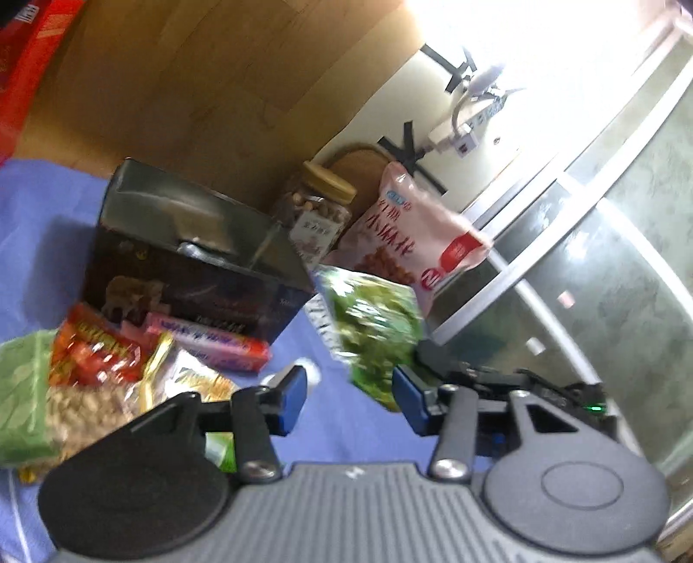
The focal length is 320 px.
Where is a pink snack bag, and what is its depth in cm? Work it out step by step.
Location: (407, 241)
Endpoints: (364, 213), (452, 272)
Size in the image = √((452 − 364)² + (272 − 213)²) = 106 px
Physical size ≈ 18.3 cm
Distance from the camera = focal length × physical size / size in the image = 320 × 18.3 / 106 = 55.2 cm
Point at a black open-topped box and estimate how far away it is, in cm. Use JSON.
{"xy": [179, 249], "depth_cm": 19.8}
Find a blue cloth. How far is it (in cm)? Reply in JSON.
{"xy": [371, 436], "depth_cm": 33.1}
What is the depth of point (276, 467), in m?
0.061
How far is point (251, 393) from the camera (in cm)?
9.6
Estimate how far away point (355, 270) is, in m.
0.554
